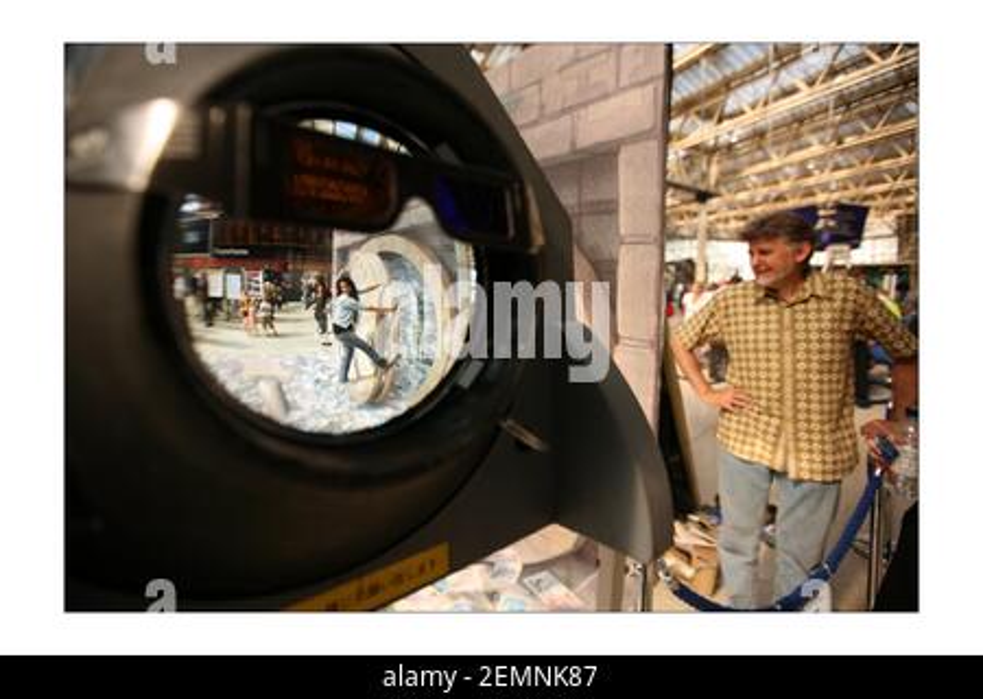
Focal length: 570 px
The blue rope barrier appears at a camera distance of one hundred ninety-three centimetres.
